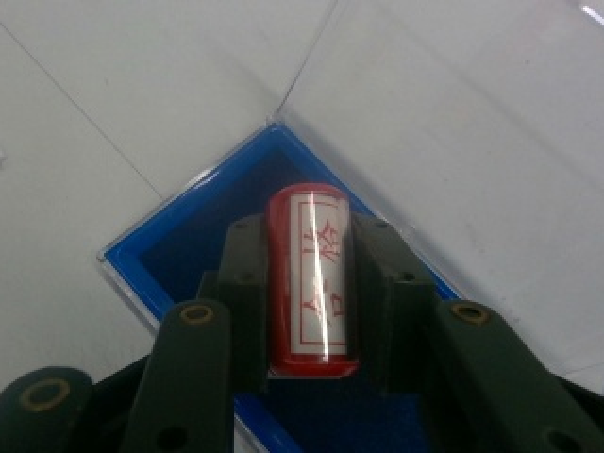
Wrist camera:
Which is at a greater distance from the camera, point (123, 389) or the red cylindrical stamp at (314, 284)? The red cylindrical stamp at (314, 284)
Has point (297, 225) got more than 0.05 metres of space between it and the camera? Answer yes or no. Yes
How far from the camera would you say point (265, 50) is? About 0.19 metres
How far does the camera sit from point (306, 129)? About 0.18 metres
Depth estimate for point (401, 51), please. About 0.20 metres
I want to know how far point (457, 219) is from the camera. About 0.18 metres
Distance of point (225, 55) from the lens? About 0.19 metres
